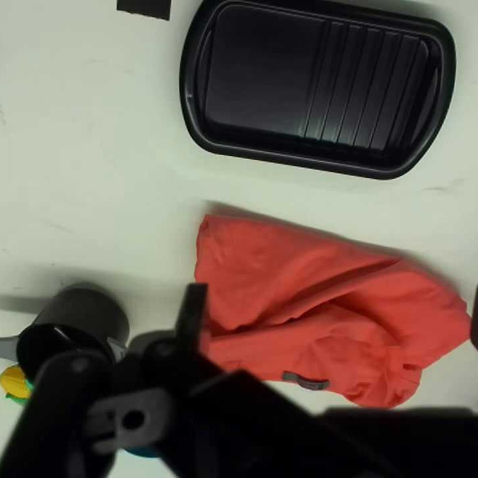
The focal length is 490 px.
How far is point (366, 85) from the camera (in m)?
0.476
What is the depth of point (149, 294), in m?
0.616
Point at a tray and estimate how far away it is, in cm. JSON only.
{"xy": [311, 83], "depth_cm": 47.5}
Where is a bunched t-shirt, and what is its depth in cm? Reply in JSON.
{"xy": [324, 299], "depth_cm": 54.5}
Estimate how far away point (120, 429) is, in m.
0.113
